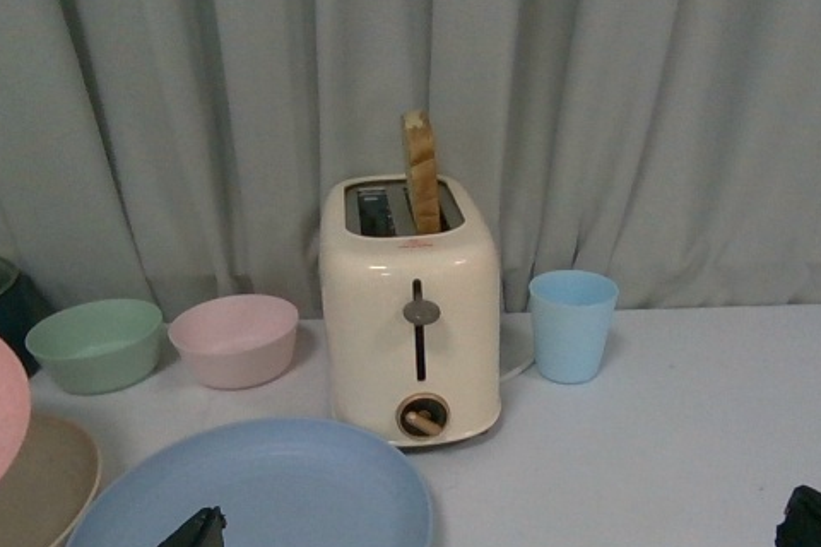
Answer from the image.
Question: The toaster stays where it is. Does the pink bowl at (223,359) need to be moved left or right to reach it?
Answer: Right

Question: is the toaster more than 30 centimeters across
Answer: Nope

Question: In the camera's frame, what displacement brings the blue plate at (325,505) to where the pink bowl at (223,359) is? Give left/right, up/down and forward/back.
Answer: Left 10.5 centimeters, up 10.3 centimeters, forward 11.3 centimeters

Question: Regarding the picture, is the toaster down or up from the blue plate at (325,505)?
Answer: Up

